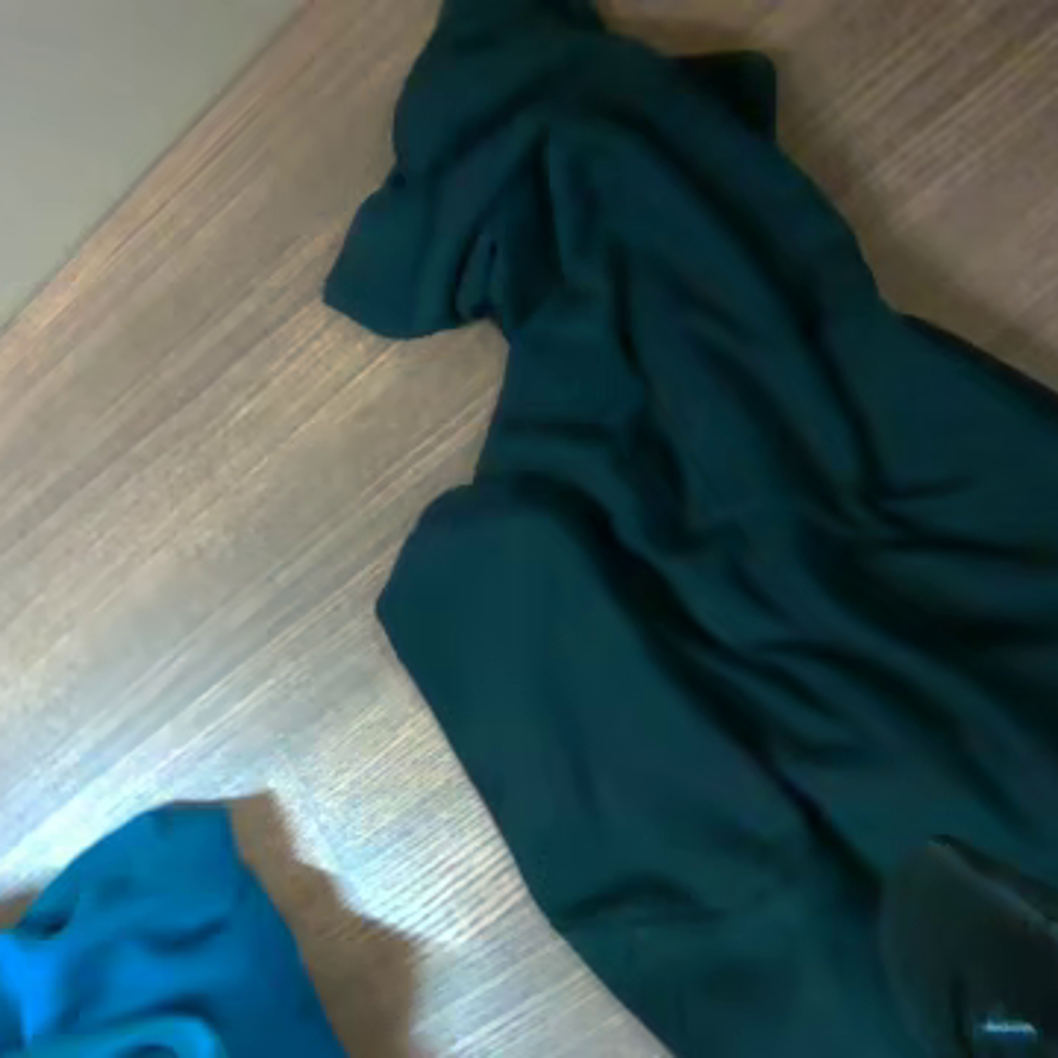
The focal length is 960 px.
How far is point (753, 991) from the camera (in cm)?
28.1
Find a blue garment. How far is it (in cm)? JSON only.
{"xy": [145, 965], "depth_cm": 35.8}
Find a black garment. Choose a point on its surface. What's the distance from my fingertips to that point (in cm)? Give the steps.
Where the fingertips would meet: at (444, 876), depth ≈ 9.5 cm
Black garment: at (818, 615), depth ≈ 29.4 cm
Ahead = object depth − fingertip depth = 29.4 − 9.5 = 19.9 cm
Right of the fingertips ≈ 11.5 cm
Down from the fingertips ≈ -0.7 cm
Distance = √(ahead² + right² + down²) = √(19.9² + 11.5² + (-0.7)²) = 23.0 cm
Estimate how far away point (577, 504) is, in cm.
33.0
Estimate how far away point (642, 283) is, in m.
0.327
